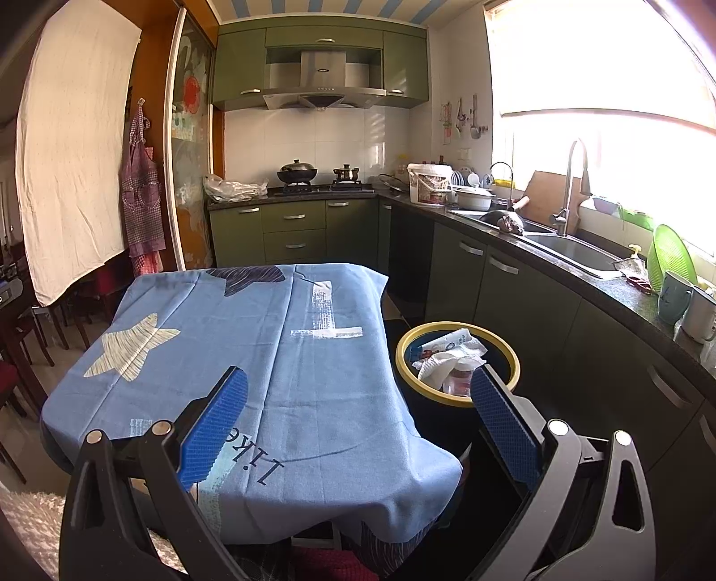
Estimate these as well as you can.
The depth gap between the blue cloth at <251, 357> and the farther spot at pixel <301, 143> is 67 inches.
The depth gap between the spot at pixel <298, 423> and the farther trash at <449, 357> is 7 inches.
The depth gap between the spot at pixel <180, 388> and the farther spot at pixel <268, 96> is 48 inches.
The depth gap between the spot at pixel <470, 199> and the farther spot at pixel <229, 221> is 21 inches.
From the lens, the spot at pixel <570, 354> is about 19 inches away.
